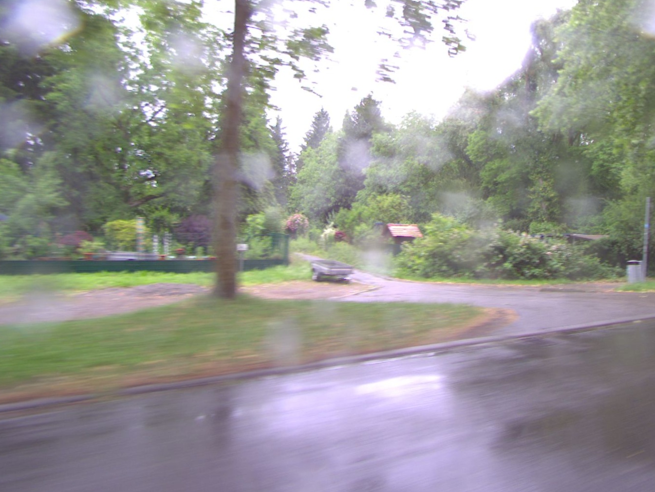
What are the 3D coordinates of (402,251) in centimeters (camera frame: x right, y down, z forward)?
(409, 31, 2565)

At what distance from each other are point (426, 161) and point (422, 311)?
56374mm

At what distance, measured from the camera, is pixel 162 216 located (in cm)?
4525

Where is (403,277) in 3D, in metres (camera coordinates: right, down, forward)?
(3.49, 1.37, 21.63)

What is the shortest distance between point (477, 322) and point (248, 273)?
1487cm

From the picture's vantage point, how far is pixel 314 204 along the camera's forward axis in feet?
236

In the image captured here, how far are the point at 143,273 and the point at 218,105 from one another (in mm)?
14229

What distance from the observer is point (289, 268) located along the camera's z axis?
2249 centimetres

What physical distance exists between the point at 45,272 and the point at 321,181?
5421 centimetres

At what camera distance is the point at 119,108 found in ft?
100

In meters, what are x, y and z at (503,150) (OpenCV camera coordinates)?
(19.19, -9.92, 50.46)

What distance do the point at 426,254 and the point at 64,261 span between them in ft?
54.0

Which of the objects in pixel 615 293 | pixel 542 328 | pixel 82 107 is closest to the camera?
pixel 542 328

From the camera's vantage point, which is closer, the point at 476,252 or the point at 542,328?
the point at 542,328

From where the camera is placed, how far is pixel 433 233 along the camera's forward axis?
23.0 meters

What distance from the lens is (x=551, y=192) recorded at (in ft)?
150

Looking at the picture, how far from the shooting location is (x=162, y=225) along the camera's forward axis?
4495 centimetres

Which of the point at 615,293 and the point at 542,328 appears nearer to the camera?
the point at 542,328

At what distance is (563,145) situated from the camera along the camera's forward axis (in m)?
51.1

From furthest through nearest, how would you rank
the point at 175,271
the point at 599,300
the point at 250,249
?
1. the point at 250,249
2. the point at 175,271
3. the point at 599,300

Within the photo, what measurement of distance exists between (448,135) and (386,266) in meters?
40.1

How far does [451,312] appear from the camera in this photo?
7.71 meters
